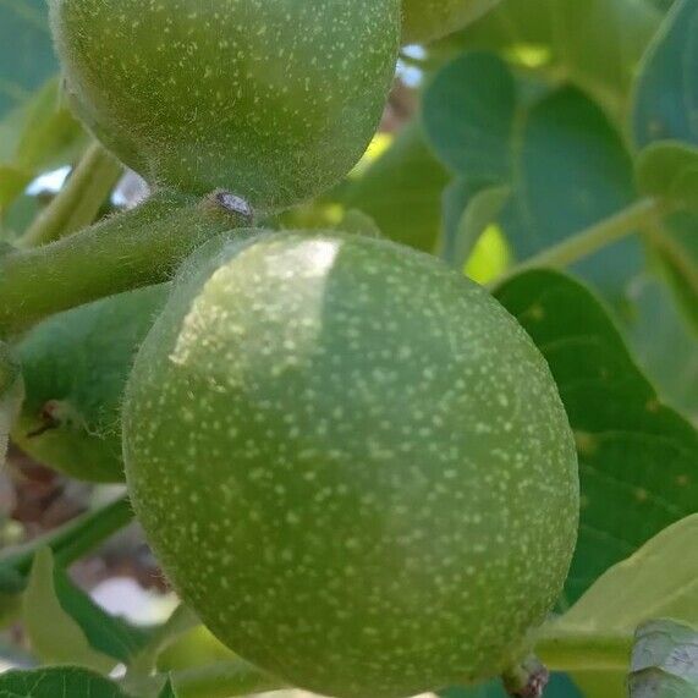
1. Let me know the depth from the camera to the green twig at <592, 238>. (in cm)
27.0
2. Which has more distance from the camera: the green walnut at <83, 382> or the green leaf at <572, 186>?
green leaf
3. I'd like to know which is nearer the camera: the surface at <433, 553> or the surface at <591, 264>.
surface at <433, 553>
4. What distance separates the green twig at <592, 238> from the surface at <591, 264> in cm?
5.0
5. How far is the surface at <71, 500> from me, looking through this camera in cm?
30.2
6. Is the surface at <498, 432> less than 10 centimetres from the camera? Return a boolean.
False
